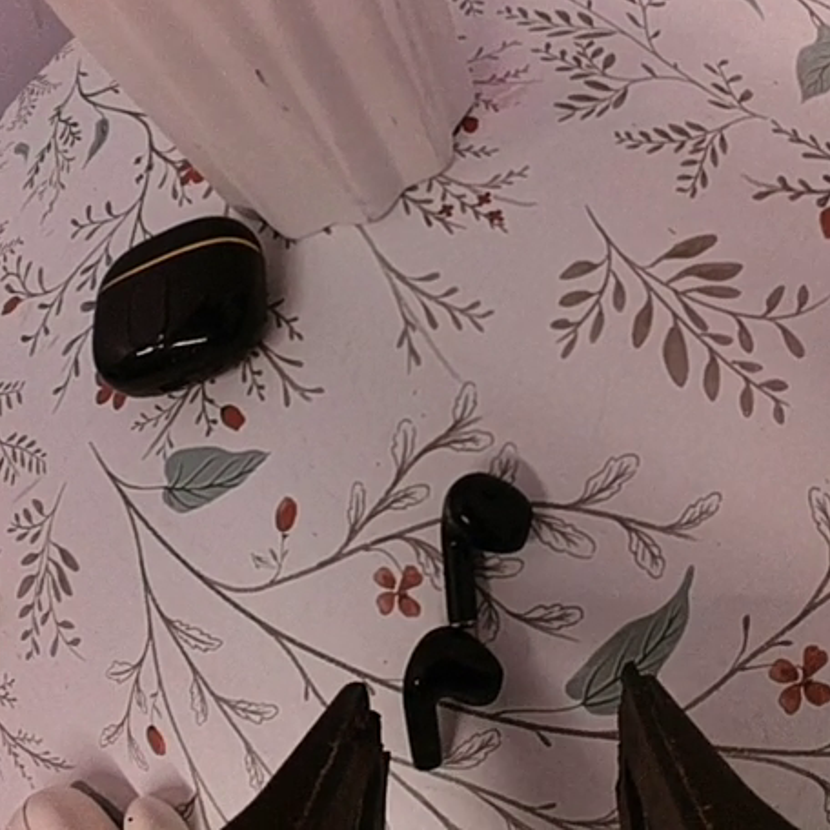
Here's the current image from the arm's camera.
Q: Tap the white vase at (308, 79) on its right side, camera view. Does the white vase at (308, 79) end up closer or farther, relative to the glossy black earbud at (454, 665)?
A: farther
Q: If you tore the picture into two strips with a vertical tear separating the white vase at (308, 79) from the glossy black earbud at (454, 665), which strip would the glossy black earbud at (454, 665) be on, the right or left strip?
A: right
